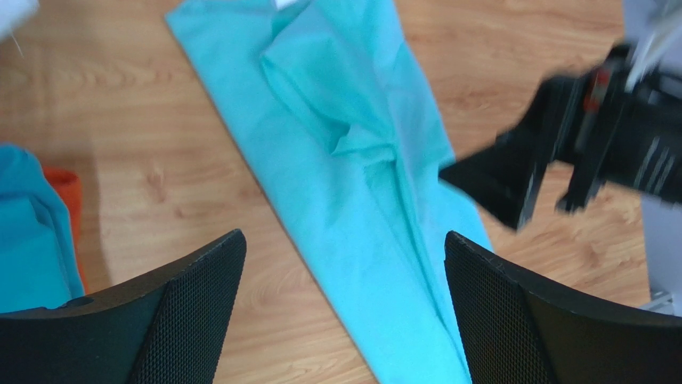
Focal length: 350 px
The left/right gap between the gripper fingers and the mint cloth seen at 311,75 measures 3.7 cm to the left.
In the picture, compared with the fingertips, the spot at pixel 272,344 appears lower.
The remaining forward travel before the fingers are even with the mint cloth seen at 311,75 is 24.2 cm.
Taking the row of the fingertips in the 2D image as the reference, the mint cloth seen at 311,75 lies above it.
